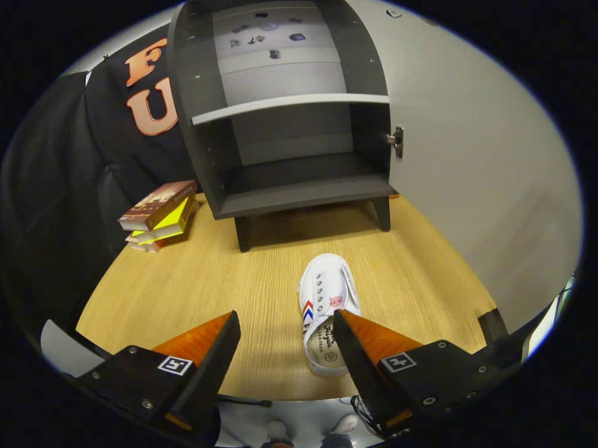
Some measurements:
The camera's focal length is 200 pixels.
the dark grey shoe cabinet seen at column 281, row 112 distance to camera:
54 cm
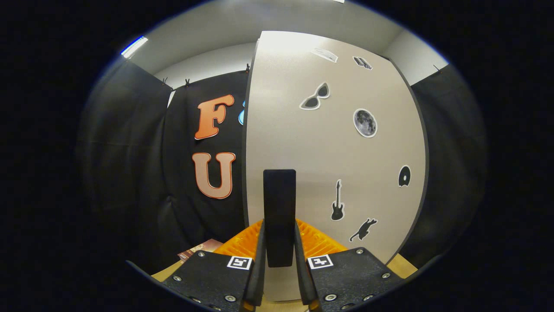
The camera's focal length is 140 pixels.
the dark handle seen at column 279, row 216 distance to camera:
13 cm
